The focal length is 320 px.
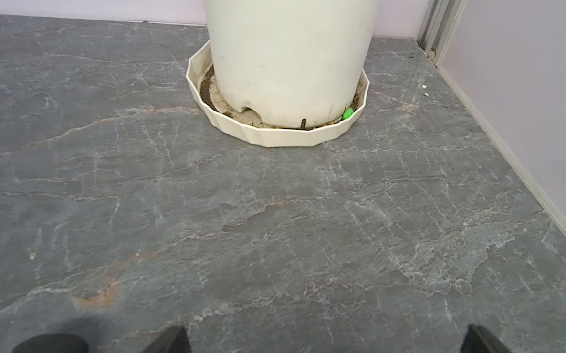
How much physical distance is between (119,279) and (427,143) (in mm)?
253

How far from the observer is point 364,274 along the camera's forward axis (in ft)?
0.642

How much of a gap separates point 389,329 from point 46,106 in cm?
29.8

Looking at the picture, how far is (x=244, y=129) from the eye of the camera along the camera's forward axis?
25.2cm

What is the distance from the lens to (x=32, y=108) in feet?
0.910

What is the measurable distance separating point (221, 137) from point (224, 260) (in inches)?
4.08

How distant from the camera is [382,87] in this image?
1.109 ft

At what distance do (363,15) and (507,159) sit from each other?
0.188m

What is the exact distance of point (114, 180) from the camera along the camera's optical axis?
23.5cm

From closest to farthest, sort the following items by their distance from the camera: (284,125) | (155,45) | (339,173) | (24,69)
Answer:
(339,173) → (284,125) → (24,69) → (155,45)

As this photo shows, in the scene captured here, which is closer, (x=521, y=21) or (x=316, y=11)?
(x=316, y=11)

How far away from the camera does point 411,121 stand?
11.86 inches

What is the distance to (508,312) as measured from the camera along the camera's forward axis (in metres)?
0.182

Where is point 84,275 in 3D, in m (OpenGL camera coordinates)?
(-0.106, -0.049, -0.191)

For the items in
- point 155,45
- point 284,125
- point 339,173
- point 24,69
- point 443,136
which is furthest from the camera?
point 155,45

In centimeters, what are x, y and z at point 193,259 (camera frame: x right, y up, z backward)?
(-5.1, -4.5, -19.9)

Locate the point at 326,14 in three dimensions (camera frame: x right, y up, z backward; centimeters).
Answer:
(2.9, 9.8, -20.2)

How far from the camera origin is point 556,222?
23.3 cm

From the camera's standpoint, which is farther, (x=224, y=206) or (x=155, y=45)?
(x=155, y=45)

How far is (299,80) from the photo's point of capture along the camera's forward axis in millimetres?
239

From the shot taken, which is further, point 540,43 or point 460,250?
point 540,43

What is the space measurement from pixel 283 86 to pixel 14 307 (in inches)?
7.57

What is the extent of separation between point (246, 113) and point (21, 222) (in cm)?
15.8
